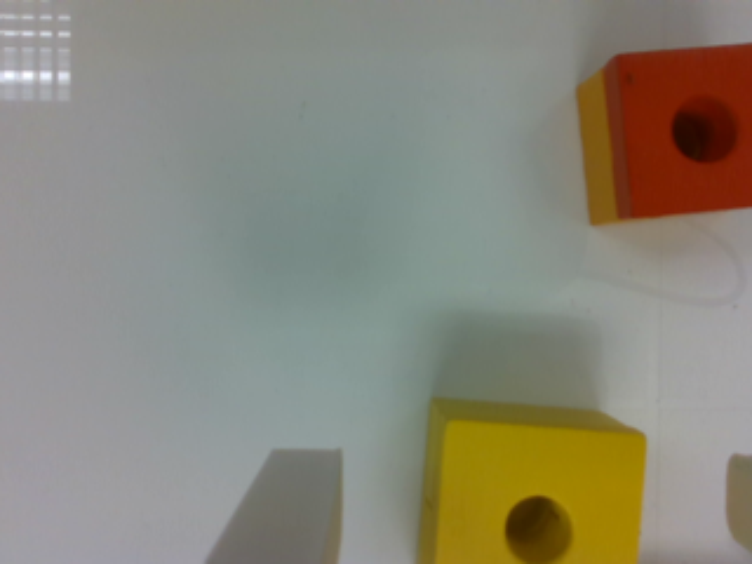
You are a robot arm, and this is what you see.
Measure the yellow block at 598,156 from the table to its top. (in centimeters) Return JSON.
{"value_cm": 1.6}

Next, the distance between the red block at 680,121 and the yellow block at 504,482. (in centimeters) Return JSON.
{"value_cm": 10.4}

